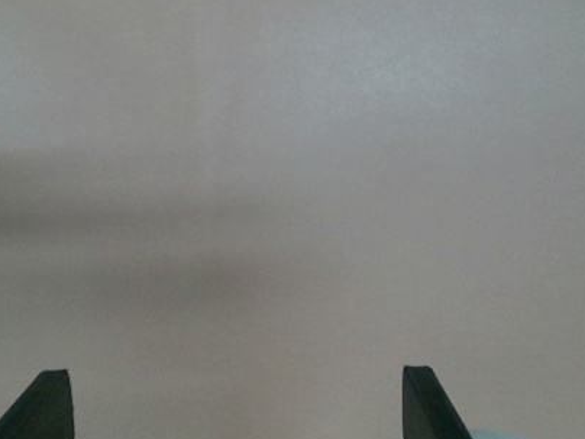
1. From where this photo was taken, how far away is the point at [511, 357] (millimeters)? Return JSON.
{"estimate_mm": 705}
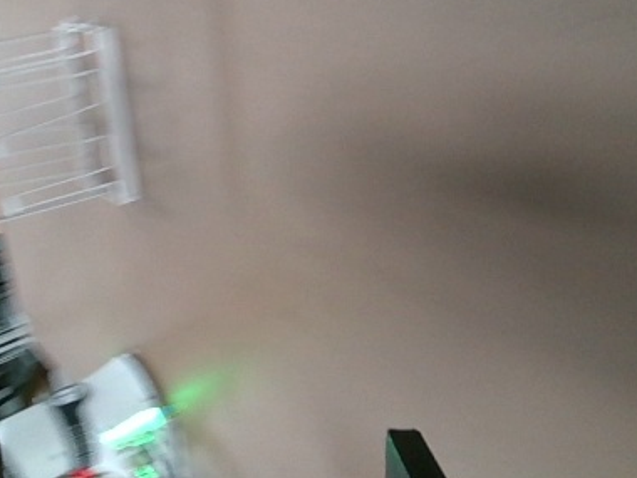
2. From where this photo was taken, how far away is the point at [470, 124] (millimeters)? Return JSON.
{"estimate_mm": 452}
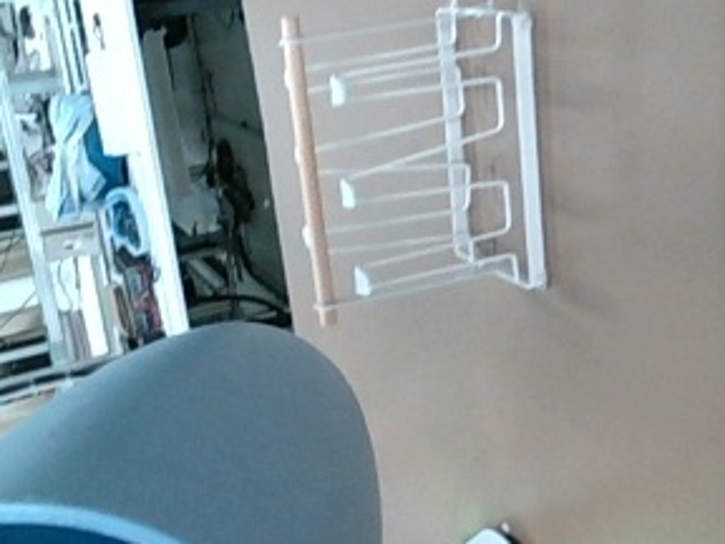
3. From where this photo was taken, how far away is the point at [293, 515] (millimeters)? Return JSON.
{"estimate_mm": 136}
